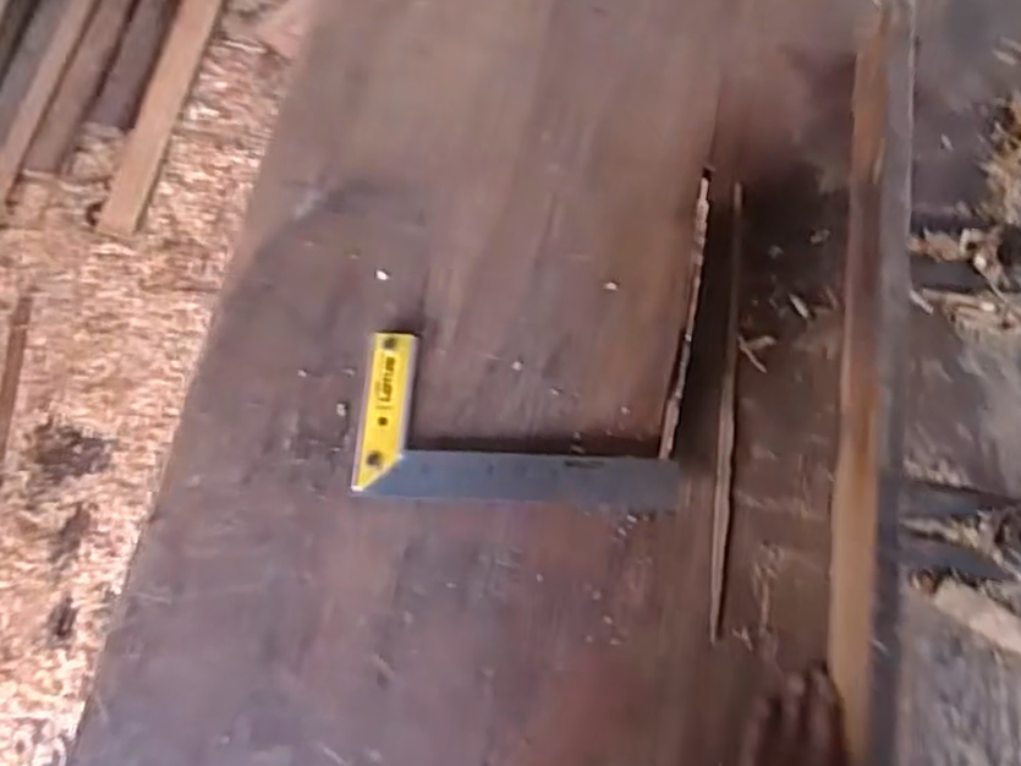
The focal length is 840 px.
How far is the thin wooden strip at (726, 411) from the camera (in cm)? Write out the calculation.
Opposite edges: (741, 186), (713, 638)
Real size: about 37.3 cm
Size in pixels = sqrt((741 - 713)^2 + (638 - 186)^2) = 453 px
Depth = focal length * real size / size in pixels = 840 * 37.3 / 453 = 69.2 cm
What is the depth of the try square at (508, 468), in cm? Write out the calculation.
Opposite edges: (354, 448), (679, 466)
Real size: about 26.2 cm
Size in pixels = sqrt((679 - 354)^2 + (466 - 448)^2) = 325 px
Depth = focal length * real size / size in pixels = 840 * 26.2 / 325 = 67.7 cm
